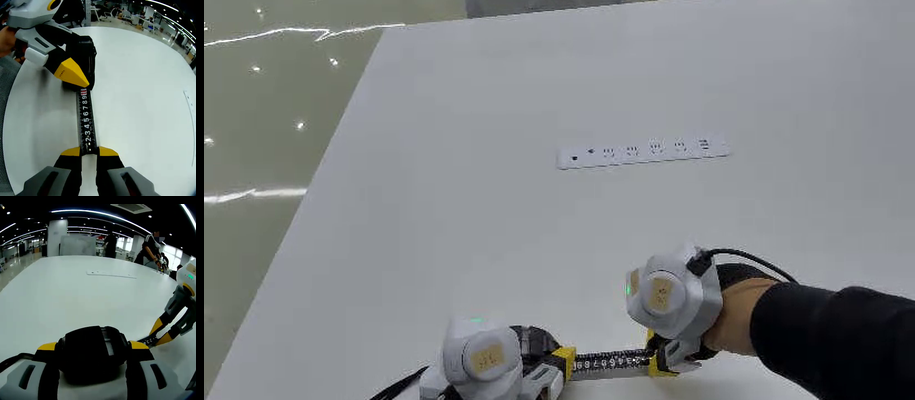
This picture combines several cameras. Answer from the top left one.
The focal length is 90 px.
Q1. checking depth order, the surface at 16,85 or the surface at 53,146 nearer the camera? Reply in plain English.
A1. Pretty sure it's the surface at 53,146.

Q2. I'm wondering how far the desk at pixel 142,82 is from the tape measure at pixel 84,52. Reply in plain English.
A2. The distance is about 0.137 m.

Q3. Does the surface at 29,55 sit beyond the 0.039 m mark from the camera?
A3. Yes.

